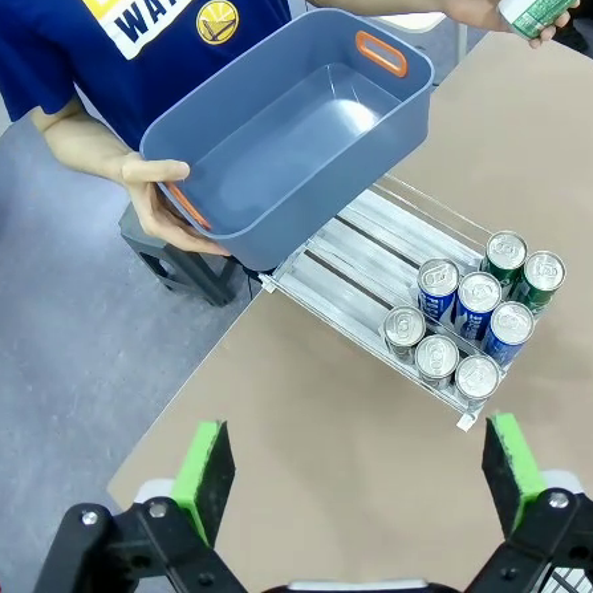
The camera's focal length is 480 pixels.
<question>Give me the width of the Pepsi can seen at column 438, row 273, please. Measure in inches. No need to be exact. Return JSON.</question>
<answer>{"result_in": 2}</answer>
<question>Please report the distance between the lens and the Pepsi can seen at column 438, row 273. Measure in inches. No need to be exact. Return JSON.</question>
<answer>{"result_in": 22}</answer>
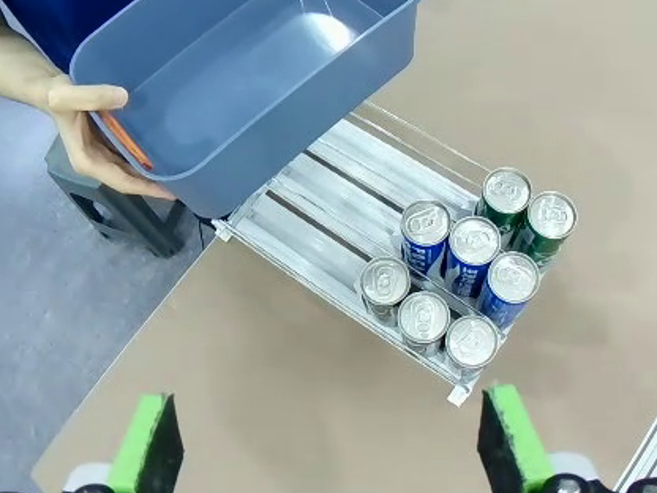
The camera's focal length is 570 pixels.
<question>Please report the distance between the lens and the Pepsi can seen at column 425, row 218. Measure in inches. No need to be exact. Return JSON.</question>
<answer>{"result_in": 22}</answer>
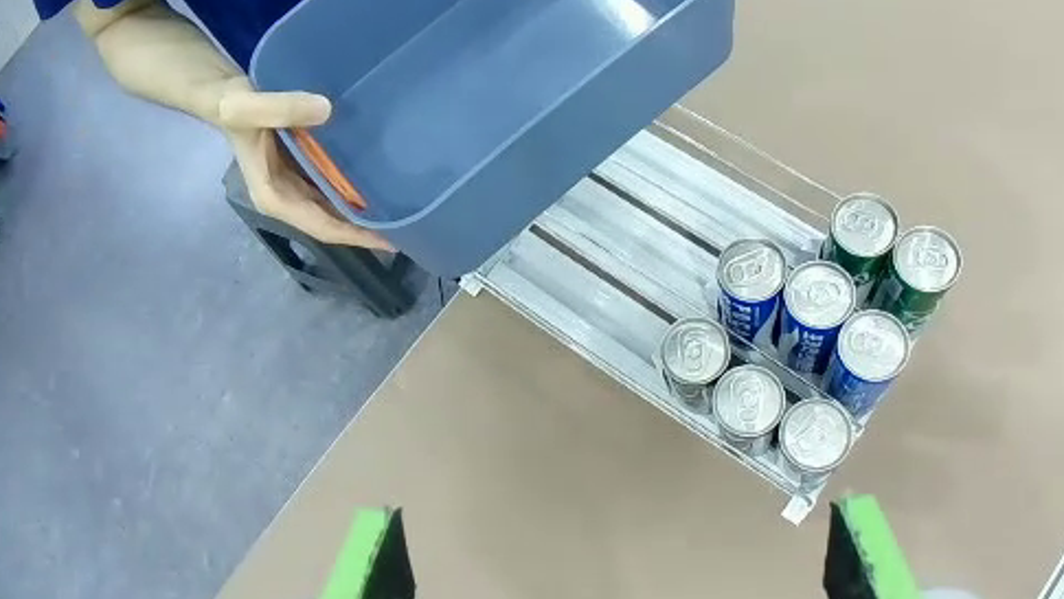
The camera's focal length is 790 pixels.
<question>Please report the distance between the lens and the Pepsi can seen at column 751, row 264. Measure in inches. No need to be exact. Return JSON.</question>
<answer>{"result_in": 22}</answer>
